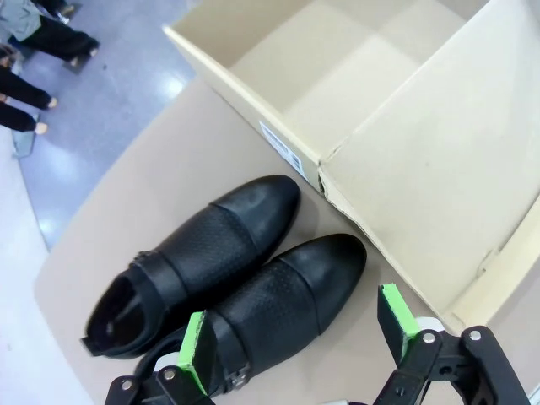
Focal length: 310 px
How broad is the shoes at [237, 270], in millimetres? 78
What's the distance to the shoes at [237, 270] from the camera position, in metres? 0.277
